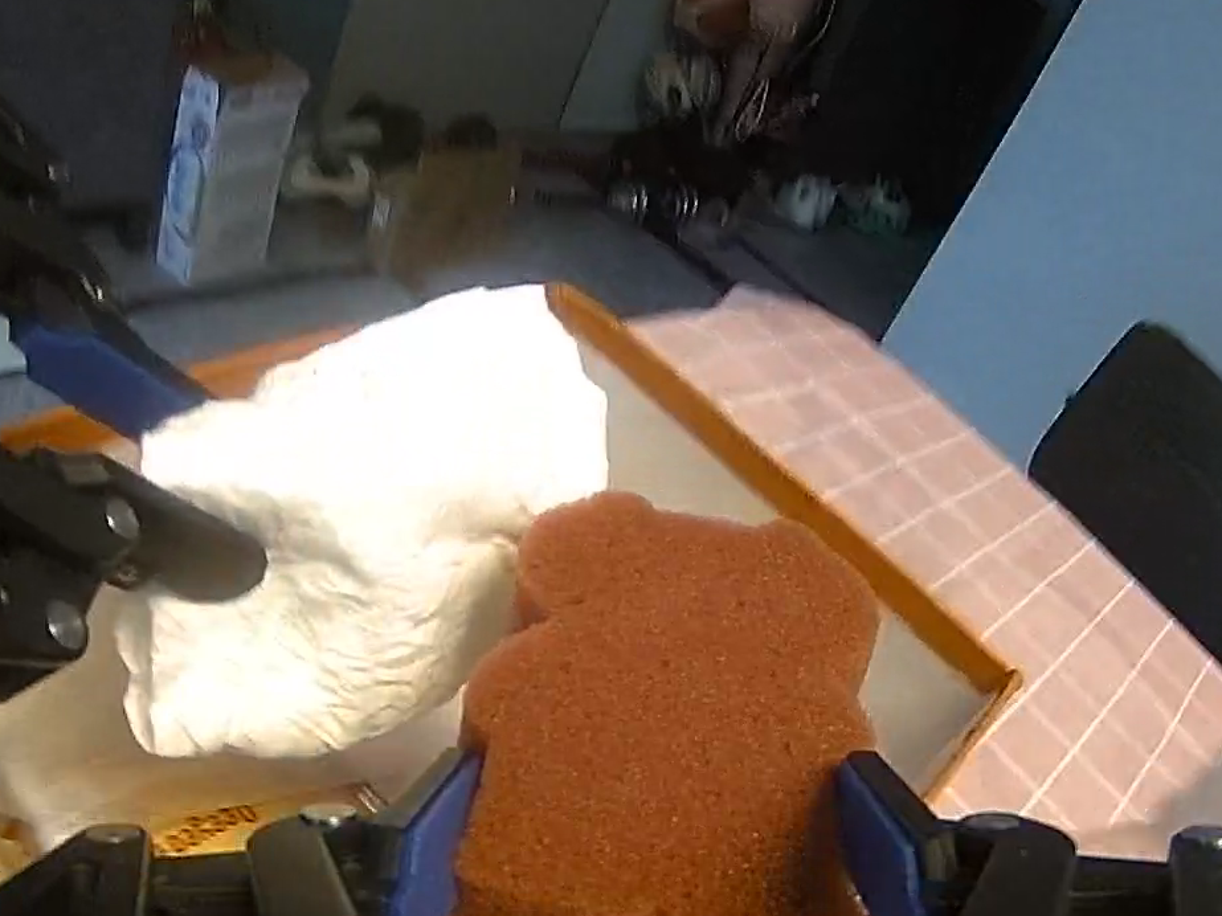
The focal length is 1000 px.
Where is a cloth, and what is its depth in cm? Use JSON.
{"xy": [388, 465], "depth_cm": 19.4}
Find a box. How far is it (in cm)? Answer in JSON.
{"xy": [233, 125], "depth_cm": 149.7}
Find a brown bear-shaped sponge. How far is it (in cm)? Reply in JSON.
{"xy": [661, 728], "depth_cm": 14.6}
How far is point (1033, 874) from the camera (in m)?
0.085
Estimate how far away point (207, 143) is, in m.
1.486
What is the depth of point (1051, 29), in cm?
322.7
